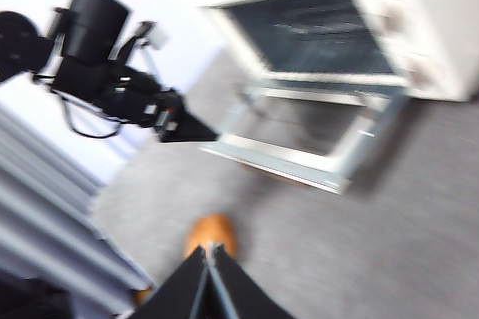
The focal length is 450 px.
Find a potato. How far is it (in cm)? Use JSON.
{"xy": [212, 233], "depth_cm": 58.1}
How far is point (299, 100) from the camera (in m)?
0.735
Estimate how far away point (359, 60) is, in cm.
60.1
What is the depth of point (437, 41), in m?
0.445
